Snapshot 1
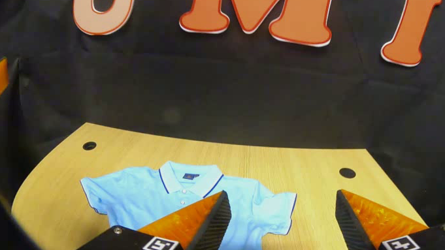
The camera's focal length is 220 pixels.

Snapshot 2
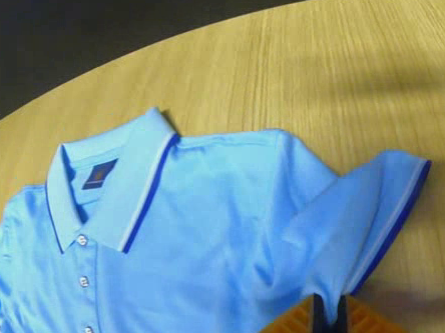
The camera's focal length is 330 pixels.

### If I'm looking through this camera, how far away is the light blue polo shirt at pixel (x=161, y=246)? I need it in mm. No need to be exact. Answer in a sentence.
That's 200 millimetres.

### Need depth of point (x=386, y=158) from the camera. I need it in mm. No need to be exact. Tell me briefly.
Looks like 148 millimetres.

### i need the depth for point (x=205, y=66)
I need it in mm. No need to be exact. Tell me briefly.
Maybe 277 millimetres.

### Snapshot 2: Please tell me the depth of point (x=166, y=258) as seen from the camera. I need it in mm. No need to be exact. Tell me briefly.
196 millimetres or so.

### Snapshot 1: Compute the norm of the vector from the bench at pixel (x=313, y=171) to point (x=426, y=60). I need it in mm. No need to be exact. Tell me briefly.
Close to 503 millimetres.

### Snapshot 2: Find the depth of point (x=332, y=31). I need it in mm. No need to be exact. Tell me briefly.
Roughly 232 millimetres.

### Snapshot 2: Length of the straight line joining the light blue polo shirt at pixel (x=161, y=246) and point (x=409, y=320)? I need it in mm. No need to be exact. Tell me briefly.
Looks like 152 millimetres.

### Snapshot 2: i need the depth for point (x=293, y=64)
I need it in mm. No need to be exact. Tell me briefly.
Roughly 231 millimetres.

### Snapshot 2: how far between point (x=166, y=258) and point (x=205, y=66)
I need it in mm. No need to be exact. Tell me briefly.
Around 185 millimetres.

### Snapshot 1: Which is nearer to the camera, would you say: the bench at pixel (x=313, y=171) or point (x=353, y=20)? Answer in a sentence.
Point (x=353, y=20) is in front.

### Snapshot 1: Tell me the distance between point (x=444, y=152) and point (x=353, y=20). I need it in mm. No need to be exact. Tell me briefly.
approx 562 millimetres

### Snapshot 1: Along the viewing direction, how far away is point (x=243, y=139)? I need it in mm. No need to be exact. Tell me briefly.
640 millimetres or so.

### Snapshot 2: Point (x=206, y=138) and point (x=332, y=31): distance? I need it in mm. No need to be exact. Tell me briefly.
About 142 millimetres, straight-line.

